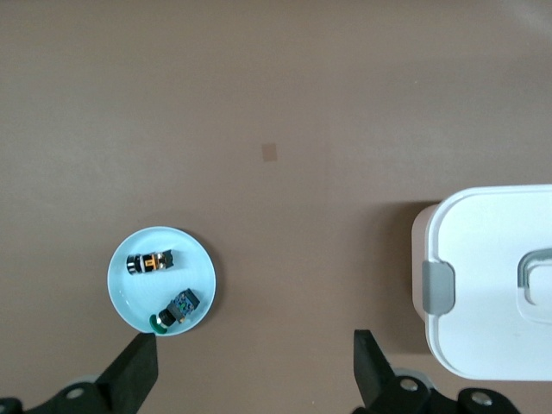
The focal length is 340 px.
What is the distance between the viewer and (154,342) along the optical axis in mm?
152

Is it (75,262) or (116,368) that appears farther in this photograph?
(75,262)

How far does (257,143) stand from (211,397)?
444 mm

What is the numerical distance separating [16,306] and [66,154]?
0.286 meters

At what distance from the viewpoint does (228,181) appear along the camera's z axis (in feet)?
1.842

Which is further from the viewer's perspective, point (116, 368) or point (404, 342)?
point (404, 342)

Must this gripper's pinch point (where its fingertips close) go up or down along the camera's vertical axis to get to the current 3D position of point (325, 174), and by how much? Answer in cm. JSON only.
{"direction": "up", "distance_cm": 12.2}

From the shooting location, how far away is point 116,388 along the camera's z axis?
0.374 feet

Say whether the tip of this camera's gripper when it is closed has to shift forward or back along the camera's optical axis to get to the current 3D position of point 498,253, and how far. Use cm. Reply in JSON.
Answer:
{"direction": "forward", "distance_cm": 22.8}

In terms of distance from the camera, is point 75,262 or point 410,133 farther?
point 75,262

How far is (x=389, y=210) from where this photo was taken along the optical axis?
0.549m

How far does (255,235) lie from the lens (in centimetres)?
56.3

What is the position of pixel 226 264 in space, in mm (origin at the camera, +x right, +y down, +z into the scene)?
(-89, 91, 568)

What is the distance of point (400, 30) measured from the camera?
53.8cm

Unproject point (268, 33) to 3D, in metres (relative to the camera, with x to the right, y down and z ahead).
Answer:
(-0.017, -0.293, 0.549)

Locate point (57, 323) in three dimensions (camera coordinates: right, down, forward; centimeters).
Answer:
(-39.3, 20.1, 58.8)

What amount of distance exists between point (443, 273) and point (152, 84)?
52.9cm

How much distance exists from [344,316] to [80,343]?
18.35 inches

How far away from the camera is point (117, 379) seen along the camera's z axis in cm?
11.4

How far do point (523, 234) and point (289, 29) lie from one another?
451 mm

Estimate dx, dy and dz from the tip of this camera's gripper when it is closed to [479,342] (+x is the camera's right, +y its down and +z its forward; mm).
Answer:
(251, 96, 233)

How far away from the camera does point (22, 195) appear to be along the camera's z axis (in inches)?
22.91

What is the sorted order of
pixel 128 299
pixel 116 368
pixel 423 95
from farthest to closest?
1. pixel 128 299
2. pixel 423 95
3. pixel 116 368

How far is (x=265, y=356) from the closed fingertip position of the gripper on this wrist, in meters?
0.447

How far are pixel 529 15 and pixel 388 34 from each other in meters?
0.219

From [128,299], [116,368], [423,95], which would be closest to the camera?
[116,368]

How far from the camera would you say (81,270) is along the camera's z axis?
1.908 feet
